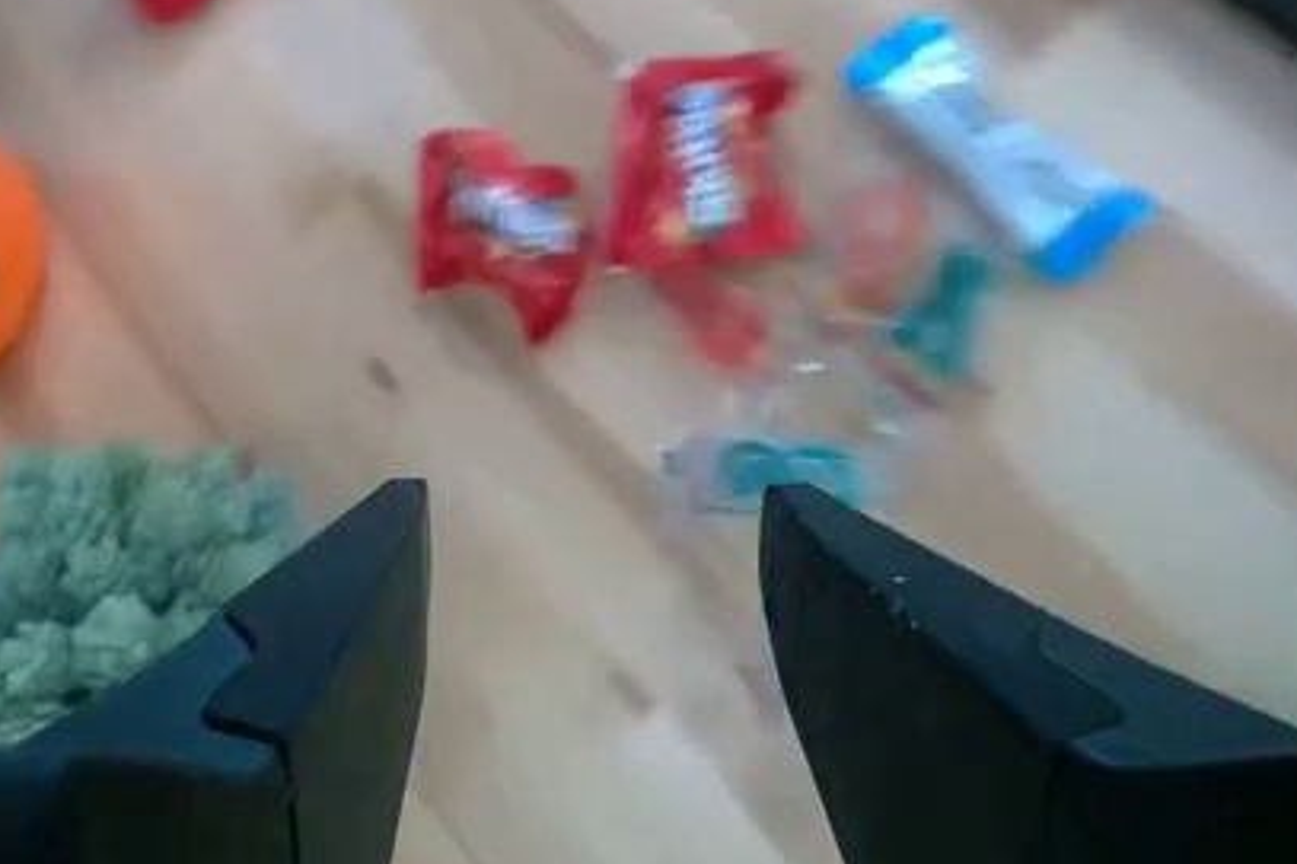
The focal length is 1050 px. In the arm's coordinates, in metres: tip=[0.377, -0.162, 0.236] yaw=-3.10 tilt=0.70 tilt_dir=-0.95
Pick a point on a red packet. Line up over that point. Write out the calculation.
Red packet: pixel (505, 237)
Where the gripper would land: (880, 570)
Error right in the image ≈ -0.109 m
Error up in the image ≈ 0.111 m
Image right, in the arm's axes = (cos(yaw), sin(yaw)) = (cos(-3.10), sin(-3.10)) = (-0.999, -0.042)
Image up, in the arm's axes = (-sin(yaw), cos(yaw)) = (0.042, -0.999)
Move = error right × image right + error up × image up = -0.109 × (-0.999, -0.042) + 0.111 × (0.042, -0.999) = (0.114, -0.106) m
New position = tip + move = (0.377, -0.162) + (0.114, -0.106) = (0.491, -0.268) m
Distance to move = √(0.114² + (-0.106)²) = 0.156 m
Lined up already (within 0.02 m)? 0.156 ≥ 0.02, so no
